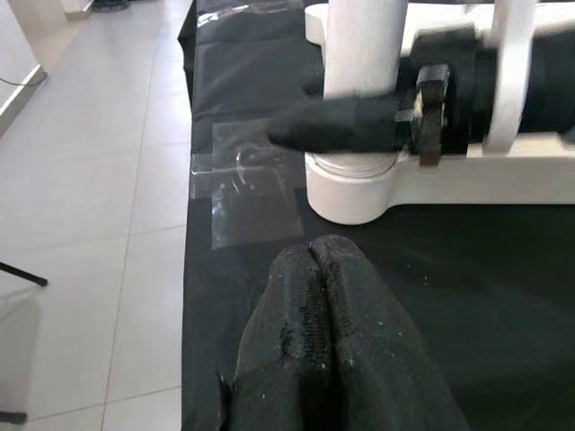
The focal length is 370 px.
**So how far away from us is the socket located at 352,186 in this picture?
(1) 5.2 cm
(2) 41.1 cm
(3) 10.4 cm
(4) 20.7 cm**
(4) 20.7 cm

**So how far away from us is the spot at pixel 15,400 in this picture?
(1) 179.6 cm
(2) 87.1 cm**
(2) 87.1 cm

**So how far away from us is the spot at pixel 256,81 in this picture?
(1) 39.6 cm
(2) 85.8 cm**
(1) 39.6 cm

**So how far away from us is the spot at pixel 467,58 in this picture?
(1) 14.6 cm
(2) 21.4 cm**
(1) 14.6 cm

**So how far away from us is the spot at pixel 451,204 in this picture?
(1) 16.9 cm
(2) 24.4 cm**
(2) 24.4 cm

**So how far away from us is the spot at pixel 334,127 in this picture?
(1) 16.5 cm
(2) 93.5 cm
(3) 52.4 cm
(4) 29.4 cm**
(1) 16.5 cm

